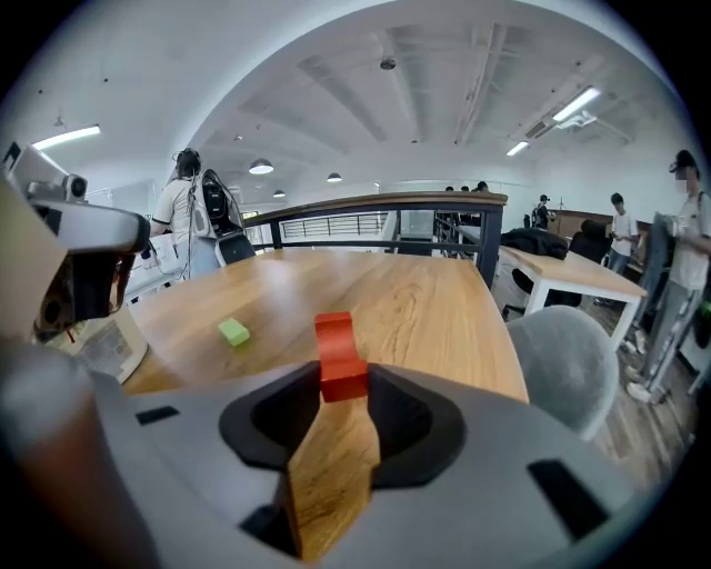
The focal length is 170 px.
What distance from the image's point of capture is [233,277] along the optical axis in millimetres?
518

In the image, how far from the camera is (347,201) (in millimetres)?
785

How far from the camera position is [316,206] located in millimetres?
874

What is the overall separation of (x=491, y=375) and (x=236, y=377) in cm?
28.0

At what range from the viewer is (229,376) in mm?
158

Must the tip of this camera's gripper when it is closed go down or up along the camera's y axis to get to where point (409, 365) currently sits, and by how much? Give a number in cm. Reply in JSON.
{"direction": "down", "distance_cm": 3.5}

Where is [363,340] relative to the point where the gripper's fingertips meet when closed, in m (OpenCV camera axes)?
(0.027, 0.021, 0.104)

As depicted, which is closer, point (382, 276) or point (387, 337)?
point (387, 337)

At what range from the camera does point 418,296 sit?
1.009 ft

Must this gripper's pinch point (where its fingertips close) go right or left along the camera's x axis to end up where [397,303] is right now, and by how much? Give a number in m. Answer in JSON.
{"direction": "right", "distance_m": 0.093}

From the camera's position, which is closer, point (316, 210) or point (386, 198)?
point (386, 198)

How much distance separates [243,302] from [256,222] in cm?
105.2

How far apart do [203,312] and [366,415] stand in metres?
0.378

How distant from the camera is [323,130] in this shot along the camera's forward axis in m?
3.663

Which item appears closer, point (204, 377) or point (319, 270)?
point (204, 377)

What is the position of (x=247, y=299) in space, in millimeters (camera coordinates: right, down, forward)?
(-230, 37, 349)

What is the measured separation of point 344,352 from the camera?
116 mm

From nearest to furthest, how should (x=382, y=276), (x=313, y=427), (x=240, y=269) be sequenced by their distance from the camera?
(x=313, y=427) < (x=382, y=276) < (x=240, y=269)

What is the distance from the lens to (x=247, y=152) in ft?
11.945

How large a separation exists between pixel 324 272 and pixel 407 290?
0.782ft

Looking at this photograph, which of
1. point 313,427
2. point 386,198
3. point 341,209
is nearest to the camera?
point 313,427

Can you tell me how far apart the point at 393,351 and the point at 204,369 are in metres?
0.240

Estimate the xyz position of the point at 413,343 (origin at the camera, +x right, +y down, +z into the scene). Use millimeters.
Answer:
(82, 75, 195)

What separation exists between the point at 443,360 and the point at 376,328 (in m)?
0.098

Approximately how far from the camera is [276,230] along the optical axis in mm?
1100

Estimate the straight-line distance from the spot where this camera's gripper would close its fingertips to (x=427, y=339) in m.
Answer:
0.143

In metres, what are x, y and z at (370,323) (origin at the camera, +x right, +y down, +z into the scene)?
(0.033, 0.060, 0.243)
